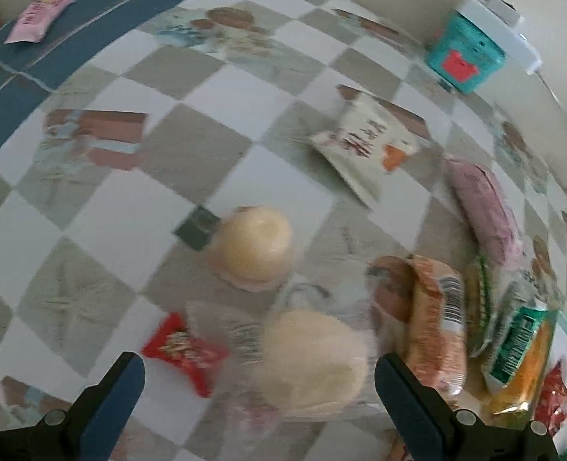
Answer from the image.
Input: depth from camera for point [42, 157]
Report lengths in inches. Reply in plain English.
Output: About 6.2 in.
Input: depth from camera for point [164, 169]
Report lengths in inches. Reply in plain English.
Output: About 6.9 in.
Input: depth from camera for point [157, 140]
Report lengths in inches. Reply in plain English.
Output: About 7.2 in.
Input: depth from camera for point [218, 419]
Report lengths in inches. Reply in plain English.
Output: About 5.3 in.
Input: depth from camera for point [207, 381]
Report lengths in inches. Reply in plain English.
Output: About 5.1 in.
Input: depth from camera for point [447, 148]
Report lengths in inches. Reply in plain English.
Output: About 9.9 in.
Input: Estimate depth: point [166, 115]. Report lengths in inches. Reply in plain English.
Output: It's roughly 7.5 in from the lens.
